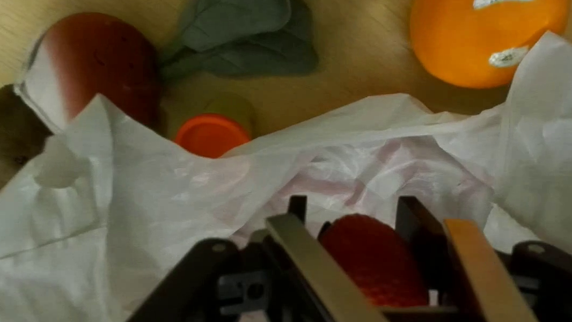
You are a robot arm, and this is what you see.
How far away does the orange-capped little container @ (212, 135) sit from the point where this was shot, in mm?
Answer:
Its depth is about 247mm.
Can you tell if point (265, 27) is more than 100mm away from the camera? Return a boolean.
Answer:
true
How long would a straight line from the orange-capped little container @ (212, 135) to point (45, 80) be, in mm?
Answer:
Estimated: 98mm.
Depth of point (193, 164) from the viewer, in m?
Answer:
0.239m from the camera.
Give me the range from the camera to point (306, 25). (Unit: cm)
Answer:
Looks like 25.0cm.
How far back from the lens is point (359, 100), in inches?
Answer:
It's 11.0in away.
